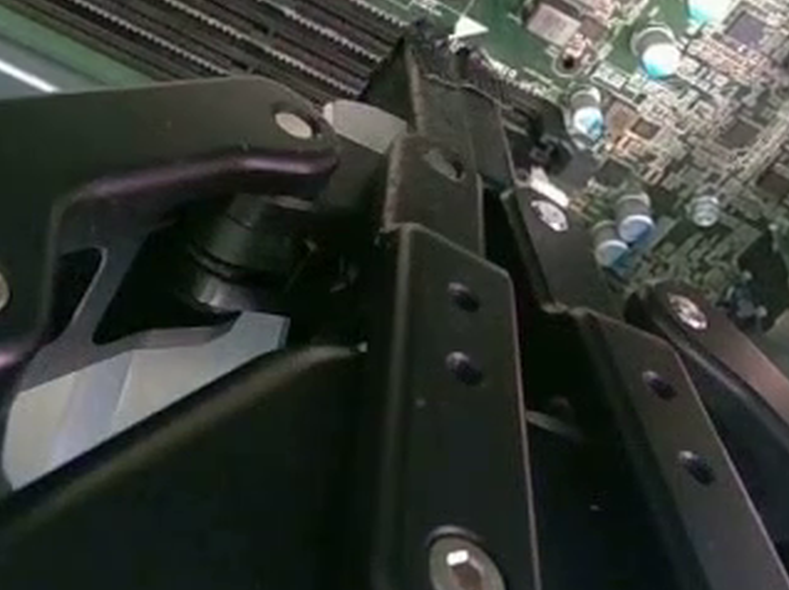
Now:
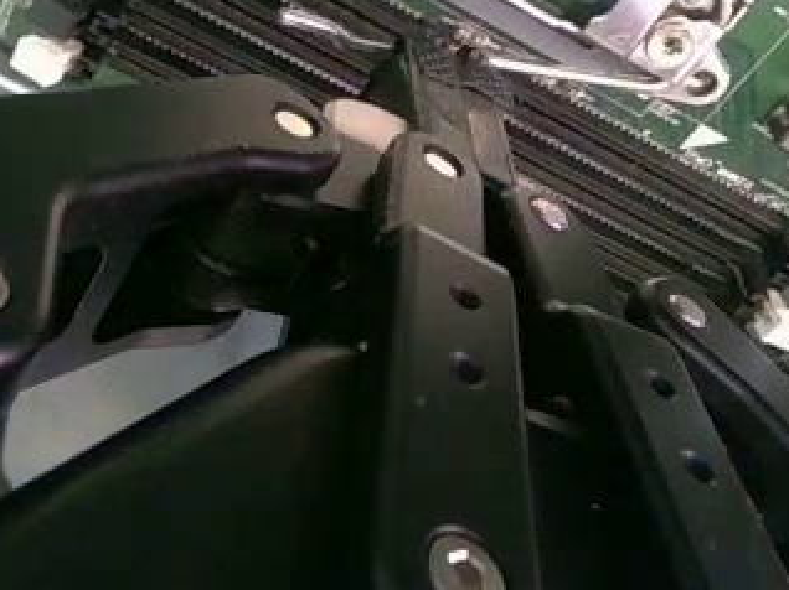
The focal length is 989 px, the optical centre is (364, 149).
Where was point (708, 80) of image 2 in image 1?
out of view
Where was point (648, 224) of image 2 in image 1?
hidden
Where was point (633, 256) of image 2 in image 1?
hidden
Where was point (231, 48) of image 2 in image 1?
out of view
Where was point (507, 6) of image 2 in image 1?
out of view
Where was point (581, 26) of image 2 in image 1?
out of view
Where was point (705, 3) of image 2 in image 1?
out of view
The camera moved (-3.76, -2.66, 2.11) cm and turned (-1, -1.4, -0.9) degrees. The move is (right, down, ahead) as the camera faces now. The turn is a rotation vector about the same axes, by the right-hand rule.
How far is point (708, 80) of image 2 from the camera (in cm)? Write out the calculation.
Match in image 1: out of view, so can't triangulate
Depth ~ 18.1 cm
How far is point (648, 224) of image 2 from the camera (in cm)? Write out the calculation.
Match in image 1: hidden, so can't triangulate
Depth ~ 19.7 cm
